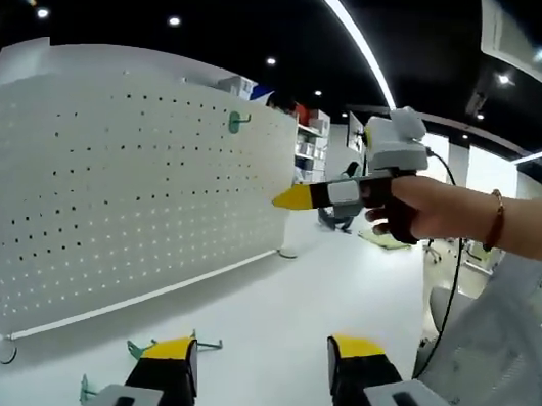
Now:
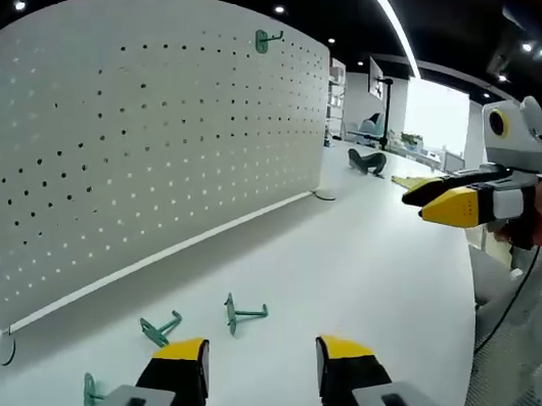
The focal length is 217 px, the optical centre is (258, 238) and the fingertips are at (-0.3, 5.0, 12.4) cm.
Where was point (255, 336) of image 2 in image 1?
[215, 364]
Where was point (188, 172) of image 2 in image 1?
[168, 234]
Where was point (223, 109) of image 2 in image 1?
[199, 183]
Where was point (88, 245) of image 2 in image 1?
[88, 282]
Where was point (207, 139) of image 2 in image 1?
[184, 208]
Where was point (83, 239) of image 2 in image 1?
[85, 277]
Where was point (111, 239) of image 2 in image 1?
[106, 280]
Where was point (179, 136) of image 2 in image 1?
[161, 205]
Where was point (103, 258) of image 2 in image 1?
[99, 293]
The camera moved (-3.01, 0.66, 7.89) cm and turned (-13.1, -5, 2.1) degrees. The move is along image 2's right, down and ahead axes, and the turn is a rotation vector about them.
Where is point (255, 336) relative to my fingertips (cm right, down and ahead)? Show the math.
Match in image 1: (215, 364)
Lens distortion: too large to triangulate
Estimated depth ≈ 19.4 cm
Right of the camera ≈ -0.4 cm
Down from the camera ≈ 9.5 cm
Offset = (right, down, depth) − fingertips = (-0.4, 9.5, 19.4) − (-0.3, 5.0, 12.4) = (-0.1, 4.5, 7.0) cm
Between the fingers? no
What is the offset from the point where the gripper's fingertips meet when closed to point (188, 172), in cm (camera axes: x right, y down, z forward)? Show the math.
Match in image 1: (168, 234)
Lens distortion: too large to triangulate
Estimated depth ≈ 26.8 cm
Right of the camera ≈ -9.3 cm
Down from the camera ≈ -8.7 cm
Offset = (right, down, depth) − fingertips = (-9.3, -8.7, 26.8) − (-0.3, 5.0, 12.4) = (-9.0, -13.7, 14.4) cm
Between the fingers? no
